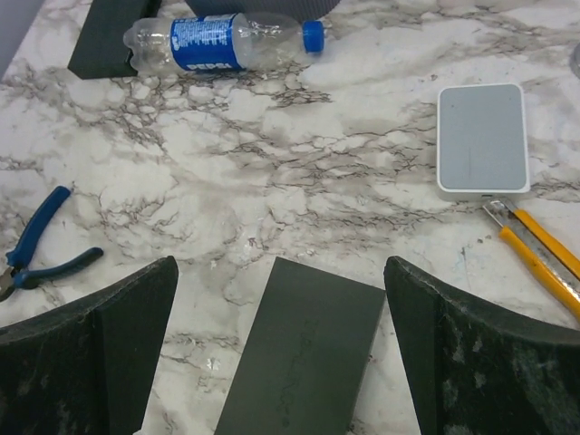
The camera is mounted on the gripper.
The depth of the black slab at (304, 353) is 0.287 metres.
Pixel (415, 348) lies at roughly 0.114 metres from the camera.
The camera is separated from the white-grey box at (481, 138) by 0.300 metres.
Measured from the camera, the farther of pixel (547, 96) and pixel (136, 241) is pixel (136, 241).
